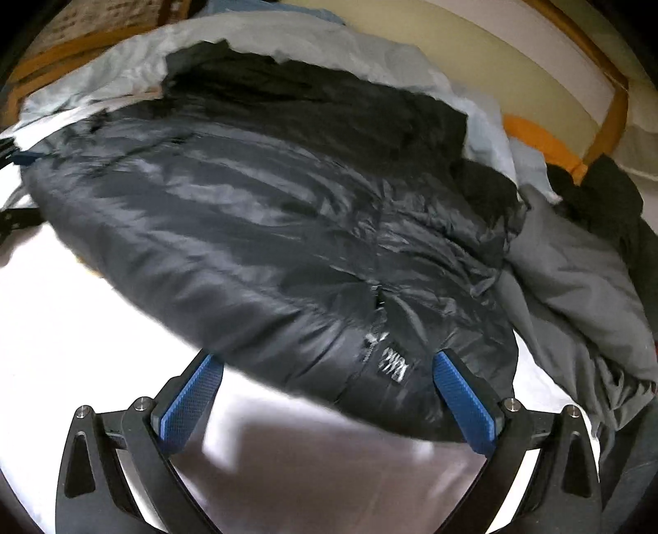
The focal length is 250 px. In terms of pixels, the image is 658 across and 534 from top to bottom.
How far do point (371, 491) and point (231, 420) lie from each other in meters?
0.077

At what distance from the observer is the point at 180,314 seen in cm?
10.2

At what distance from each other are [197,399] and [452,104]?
619 millimetres

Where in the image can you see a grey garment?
[576,271]

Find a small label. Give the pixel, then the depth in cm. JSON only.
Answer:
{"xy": [393, 364], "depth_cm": 10.4}

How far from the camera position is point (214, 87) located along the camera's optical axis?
30.8 centimetres

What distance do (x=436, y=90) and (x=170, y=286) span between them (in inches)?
26.68

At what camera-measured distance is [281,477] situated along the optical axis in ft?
0.282

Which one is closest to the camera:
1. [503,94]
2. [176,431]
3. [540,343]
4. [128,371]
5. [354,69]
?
[176,431]

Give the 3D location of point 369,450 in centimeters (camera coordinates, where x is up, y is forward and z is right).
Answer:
(-8.7, 10.5, 2.0)

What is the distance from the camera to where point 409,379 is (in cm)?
10.3

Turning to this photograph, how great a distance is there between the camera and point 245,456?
3.45 inches

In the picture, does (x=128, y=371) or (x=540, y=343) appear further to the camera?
(x=540, y=343)

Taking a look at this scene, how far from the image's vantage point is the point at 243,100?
0.322 metres

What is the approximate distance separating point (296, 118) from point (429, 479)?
0.397 metres

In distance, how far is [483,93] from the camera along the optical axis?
1.575ft

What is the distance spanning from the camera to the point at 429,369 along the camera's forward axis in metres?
0.109

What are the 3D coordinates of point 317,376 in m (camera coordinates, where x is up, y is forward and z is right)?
(-0.042, 0.102, -0.005)

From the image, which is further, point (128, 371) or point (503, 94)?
point (503, 94)
